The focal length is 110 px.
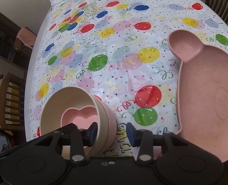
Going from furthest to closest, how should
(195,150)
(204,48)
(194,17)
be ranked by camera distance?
(194,17) > (204,48) > (195,150)

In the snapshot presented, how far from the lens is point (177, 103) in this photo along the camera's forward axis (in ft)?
0.438

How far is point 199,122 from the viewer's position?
133 millimetres

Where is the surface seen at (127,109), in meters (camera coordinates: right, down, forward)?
(0.024, 0.030, 0.206)

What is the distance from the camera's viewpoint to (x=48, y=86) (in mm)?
303

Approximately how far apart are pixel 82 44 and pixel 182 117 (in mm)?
300

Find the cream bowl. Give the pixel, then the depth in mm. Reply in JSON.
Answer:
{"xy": [68, 98], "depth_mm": 161}

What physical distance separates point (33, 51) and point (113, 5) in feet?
1.398

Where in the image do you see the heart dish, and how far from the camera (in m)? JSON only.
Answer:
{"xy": [80, 115], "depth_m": 0.173}

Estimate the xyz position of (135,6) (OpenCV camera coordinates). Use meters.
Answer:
(0.070, -0.280, 0.290)

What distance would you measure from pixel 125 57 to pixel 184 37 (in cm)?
13.3

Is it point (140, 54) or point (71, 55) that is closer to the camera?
point (140, 54)

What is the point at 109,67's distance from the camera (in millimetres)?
246

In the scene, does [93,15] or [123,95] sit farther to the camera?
[93,15]

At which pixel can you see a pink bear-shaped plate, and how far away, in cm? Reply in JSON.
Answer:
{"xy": [206, 89], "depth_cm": 14.6}

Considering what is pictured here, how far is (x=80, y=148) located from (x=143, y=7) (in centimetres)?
39.0

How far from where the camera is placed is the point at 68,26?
1.229ft

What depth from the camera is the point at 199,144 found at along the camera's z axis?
0.120 metres

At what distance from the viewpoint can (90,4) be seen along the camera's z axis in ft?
1.261

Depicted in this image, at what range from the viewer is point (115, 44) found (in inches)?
10.27
